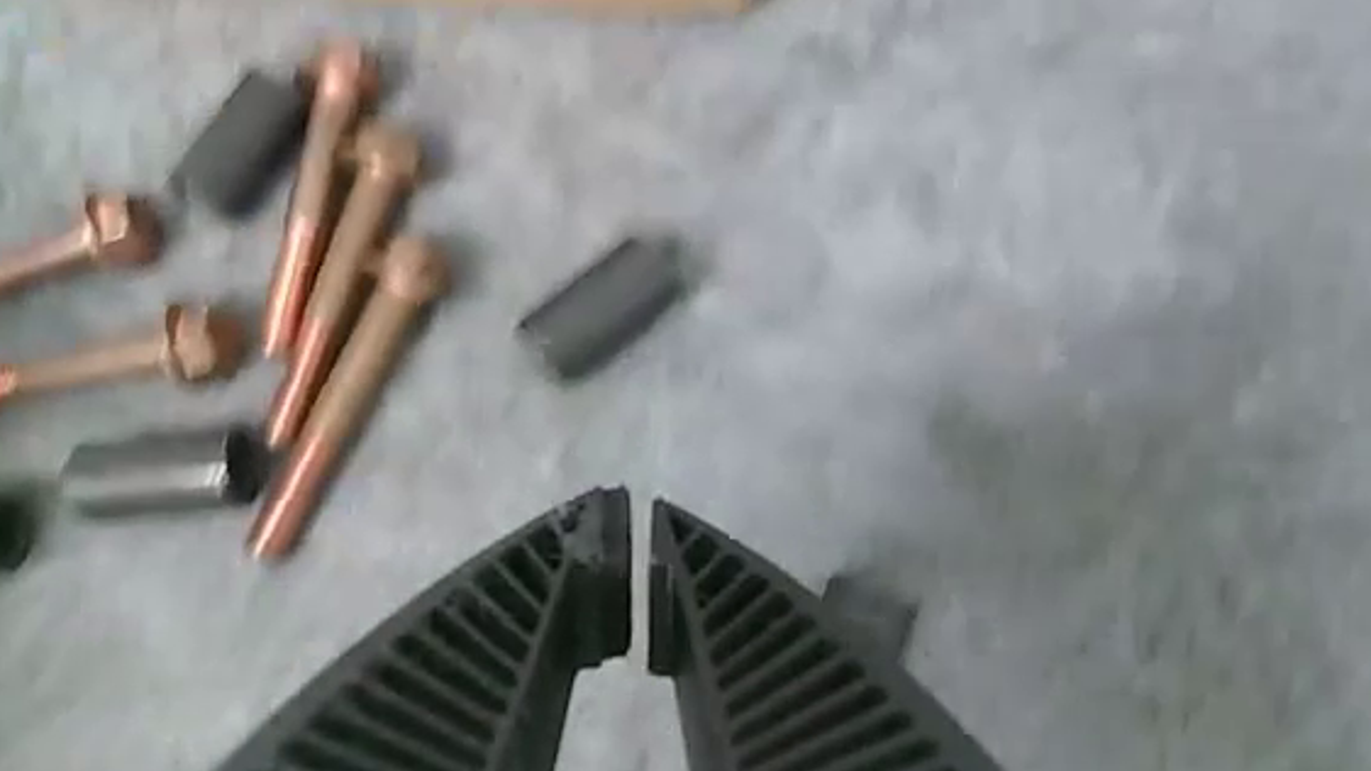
[request] Not the length, the width: how wide is the lone sleeve at (598, 298)? Use a full sentence.
[reply] To fit around the lone sleeve at (598, 298), the fingers should spread 0.7 inches.
[request] I'd like the distance from the camera to the lone sleeve at (598, 298). Use a full sentence.
[reply] The distance between the lens and the lone sleeve at (598, 298) is 9.0 inches.
